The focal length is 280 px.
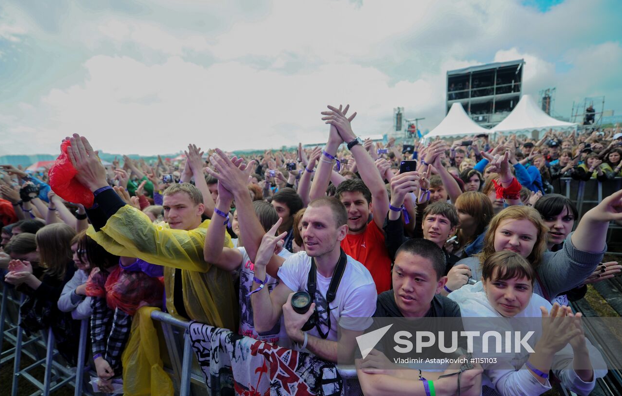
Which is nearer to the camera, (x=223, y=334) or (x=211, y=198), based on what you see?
(x=223, y=334)

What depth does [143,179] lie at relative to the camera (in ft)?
24.1

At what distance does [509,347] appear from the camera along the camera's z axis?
156 centimetres

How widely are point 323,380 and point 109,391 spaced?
7.24 feet

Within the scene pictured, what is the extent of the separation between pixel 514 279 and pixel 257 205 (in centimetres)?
213

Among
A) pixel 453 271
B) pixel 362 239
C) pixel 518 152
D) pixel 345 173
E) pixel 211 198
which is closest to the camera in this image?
pixel 453 271

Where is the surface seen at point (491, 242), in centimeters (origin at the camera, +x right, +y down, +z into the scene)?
(150, 37, 231)

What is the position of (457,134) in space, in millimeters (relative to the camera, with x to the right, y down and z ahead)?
(11774, -5068, 22488)

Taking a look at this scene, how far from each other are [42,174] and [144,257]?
84.1 feet

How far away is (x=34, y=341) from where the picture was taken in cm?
357

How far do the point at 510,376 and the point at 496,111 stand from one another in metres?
53.5

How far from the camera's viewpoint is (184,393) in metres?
2.01

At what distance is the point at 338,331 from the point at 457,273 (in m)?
1.06

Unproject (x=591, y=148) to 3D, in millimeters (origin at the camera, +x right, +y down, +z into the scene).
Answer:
(7786, -1365, 7751)

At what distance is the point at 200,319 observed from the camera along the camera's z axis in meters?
2.06

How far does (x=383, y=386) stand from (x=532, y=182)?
16.6 ft

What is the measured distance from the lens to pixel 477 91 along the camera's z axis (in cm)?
4486

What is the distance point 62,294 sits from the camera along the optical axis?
2804 millimetres

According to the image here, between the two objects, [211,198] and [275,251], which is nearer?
[275,251]

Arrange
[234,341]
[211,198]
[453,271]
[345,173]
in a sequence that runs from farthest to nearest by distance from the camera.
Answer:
[345,173] → [211,198] → [453,271] → [234,341]

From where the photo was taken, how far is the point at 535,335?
1.58 m

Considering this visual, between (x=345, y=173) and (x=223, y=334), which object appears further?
(x=345, y=173)

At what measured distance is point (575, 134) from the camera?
73.2 feet
